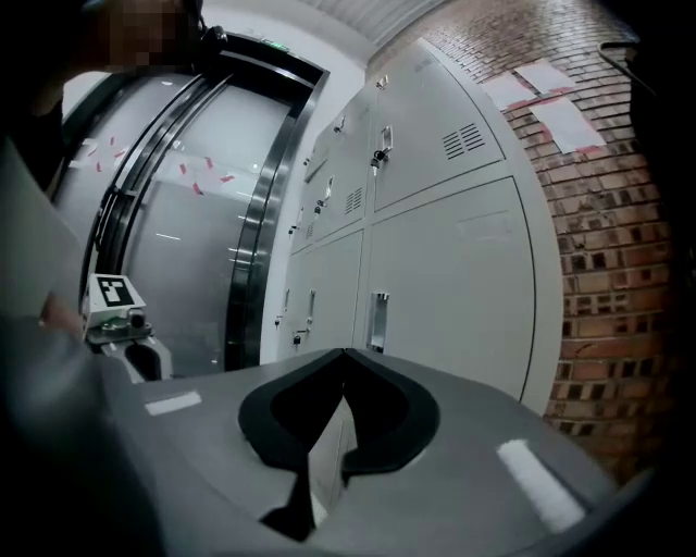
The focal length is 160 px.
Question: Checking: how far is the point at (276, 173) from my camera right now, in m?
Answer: approx. 0.936 m

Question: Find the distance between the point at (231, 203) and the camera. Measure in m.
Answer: approx. 0.903 m

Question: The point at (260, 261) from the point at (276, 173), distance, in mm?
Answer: approx. 607 mm

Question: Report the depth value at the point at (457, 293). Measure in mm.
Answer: approx. 191 mm

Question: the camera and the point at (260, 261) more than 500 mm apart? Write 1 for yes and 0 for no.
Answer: 1

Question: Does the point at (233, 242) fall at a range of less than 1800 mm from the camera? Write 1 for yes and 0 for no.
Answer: 1

